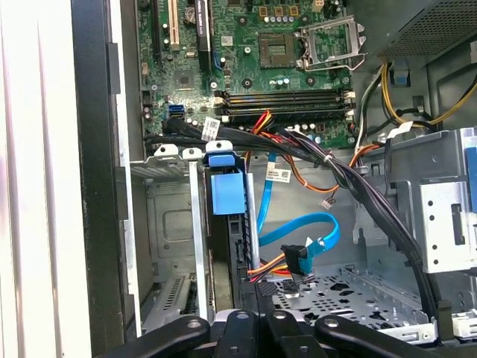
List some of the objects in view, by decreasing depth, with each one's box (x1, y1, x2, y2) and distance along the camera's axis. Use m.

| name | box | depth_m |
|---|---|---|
| blue plastic latch | [394, 76, 408, 85] | 0.367 |
| metal CPU socket bracket | [297, 16, 366, 72] | 0.344 |
| green motherboard | [138, 0, 353, 147] | 0.343 |
| yellow cable | [382, 64, 477, 125] | 0.333 |
| black RAM slot | [151, 0, 162, 68] | 0.324 |
| black cable bundle | [168, 119, 440, 318] | 0.238 |
| blue plastic latch | [466, 147, 477, 213] | 0.199 |
| blue plastic latch | [211, 173, 245, 215] | 0.193 |
| blue plastic latch | [209, 154, 235, 167] | 0.189 |

